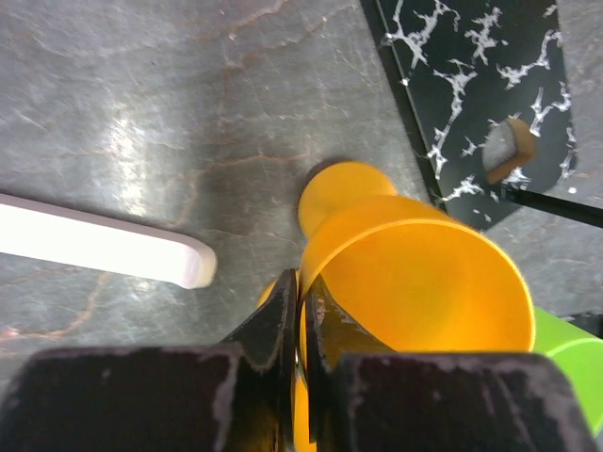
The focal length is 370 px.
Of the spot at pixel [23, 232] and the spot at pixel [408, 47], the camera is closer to the spot at pixel [23, 232].
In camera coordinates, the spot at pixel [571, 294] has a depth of 41.7 cm.
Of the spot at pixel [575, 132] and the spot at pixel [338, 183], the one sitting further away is the spot at pixel [575, 132].
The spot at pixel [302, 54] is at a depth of 24.6 cm.
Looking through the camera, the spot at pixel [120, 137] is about 22.9 cm away.
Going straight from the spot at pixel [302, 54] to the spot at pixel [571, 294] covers 40.0 cm.
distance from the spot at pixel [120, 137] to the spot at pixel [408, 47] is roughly 19.8 cm
